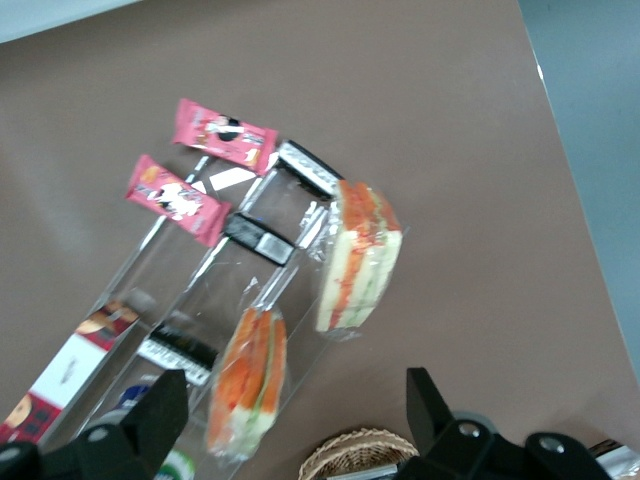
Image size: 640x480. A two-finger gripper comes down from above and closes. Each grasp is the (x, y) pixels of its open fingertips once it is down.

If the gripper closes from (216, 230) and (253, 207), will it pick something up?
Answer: Yes

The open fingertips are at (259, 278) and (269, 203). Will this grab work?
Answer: Yes

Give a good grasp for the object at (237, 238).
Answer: [[248, 259], [272, 217]]

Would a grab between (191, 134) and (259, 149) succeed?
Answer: No

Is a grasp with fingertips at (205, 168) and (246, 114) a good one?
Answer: Yes

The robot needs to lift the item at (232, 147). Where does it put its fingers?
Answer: [[217, 167], [234, 115]]

